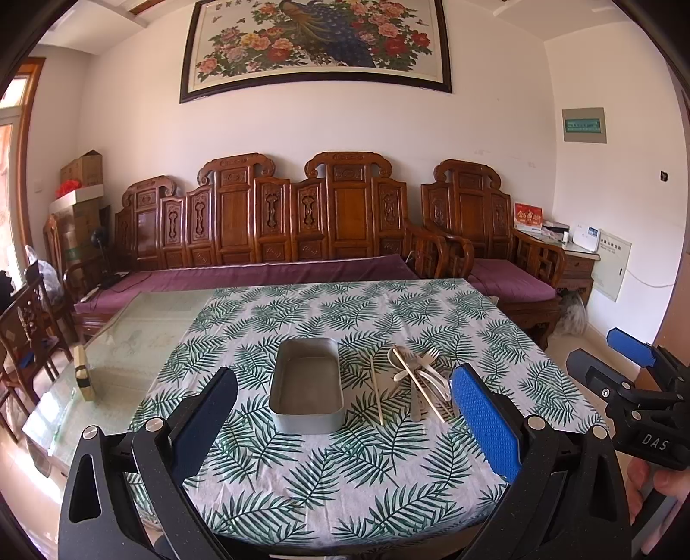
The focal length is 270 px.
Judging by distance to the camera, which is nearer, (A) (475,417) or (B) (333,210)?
(A) (475,417)

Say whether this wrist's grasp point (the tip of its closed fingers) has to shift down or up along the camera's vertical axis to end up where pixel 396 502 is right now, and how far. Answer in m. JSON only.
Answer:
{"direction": "down", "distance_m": 0.252}

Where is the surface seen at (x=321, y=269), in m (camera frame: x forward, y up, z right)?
(1.392, 0.128, -0.124)

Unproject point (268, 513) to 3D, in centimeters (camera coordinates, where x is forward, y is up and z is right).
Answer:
(25.4, -29.6, -10.2)

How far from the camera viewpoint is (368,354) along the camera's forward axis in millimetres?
587

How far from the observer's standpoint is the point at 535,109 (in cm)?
129.6

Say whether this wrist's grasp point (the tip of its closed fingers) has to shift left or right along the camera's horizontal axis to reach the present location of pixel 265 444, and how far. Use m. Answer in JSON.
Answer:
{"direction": "left", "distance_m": 0.128}

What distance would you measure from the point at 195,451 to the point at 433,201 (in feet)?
5.598

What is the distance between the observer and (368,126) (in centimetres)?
138.9

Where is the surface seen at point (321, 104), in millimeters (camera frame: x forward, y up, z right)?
(1311, 1153, -144)

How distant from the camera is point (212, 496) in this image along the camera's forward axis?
0.859ft

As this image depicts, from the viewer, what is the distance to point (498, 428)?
0.232ft

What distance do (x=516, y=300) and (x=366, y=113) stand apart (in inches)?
53.49

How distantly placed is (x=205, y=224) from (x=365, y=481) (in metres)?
1.629

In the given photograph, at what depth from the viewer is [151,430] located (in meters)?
0.060

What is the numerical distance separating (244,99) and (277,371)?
164.3 centimetres

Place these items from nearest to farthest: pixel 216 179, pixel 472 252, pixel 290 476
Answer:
pixel 290 476, pixel 472 252, pixel 216 179

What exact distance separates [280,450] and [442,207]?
1597 millimetres

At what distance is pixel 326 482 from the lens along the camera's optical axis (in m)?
0.308

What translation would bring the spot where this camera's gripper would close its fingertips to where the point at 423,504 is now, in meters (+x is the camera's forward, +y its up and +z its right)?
(0.135, -0.255, 0.108)

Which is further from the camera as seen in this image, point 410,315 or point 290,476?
point 410,315

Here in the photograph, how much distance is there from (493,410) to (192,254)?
177.5 cm

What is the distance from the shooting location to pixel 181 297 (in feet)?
2.785

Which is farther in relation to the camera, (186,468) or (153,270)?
(153,270)

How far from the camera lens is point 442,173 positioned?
4.889 ft

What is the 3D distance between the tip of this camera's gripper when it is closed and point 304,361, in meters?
0.452

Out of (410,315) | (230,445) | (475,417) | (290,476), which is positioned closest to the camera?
(475,417)
